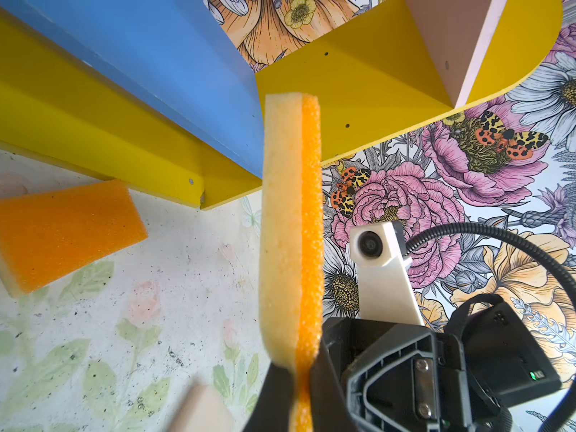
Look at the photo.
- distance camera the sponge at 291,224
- 0.080 m
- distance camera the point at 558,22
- 0.253 m
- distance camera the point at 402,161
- 0.703 m
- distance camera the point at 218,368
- 0.370 m
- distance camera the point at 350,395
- 0.112 m
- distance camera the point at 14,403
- 0.191 m
